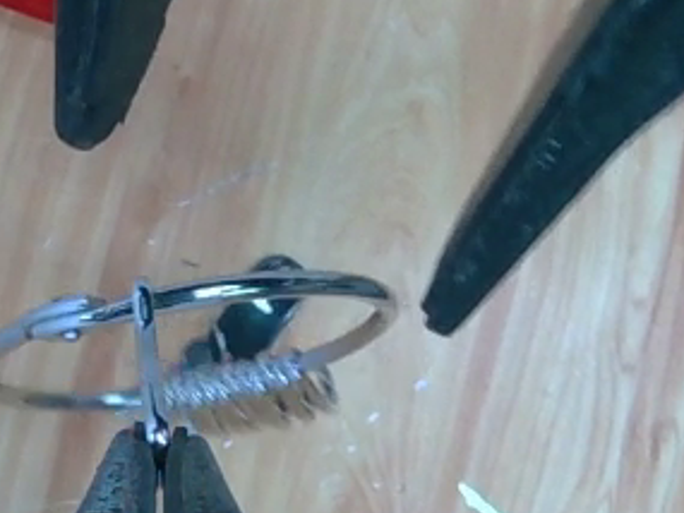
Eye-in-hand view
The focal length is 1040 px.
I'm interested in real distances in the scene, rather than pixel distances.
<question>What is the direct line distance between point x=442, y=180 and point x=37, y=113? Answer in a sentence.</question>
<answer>The estimated distance from point x=37, y=113 to point x=442, y=180 is 16.0cm.</answer>
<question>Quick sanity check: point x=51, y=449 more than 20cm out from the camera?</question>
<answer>yes</answer>
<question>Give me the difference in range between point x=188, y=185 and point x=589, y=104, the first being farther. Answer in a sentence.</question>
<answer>From the camera, point x=188, y=185 is more distant than point x=589, y=104 by 28.5cm.</answer>
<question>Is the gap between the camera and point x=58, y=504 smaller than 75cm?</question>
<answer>yes</answer>
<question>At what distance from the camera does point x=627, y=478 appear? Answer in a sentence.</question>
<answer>The z-distance from the camera to point x=627, y=478 is 39.3cm.</answer>
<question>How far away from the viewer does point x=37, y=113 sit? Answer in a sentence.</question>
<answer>The picture puts point x=37, y=113 at a depth of 40.3cm.</answer>
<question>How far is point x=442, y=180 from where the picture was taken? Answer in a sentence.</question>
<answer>The z-distance from the camera to point x=442, y=180 is 41.1cm.</answer>
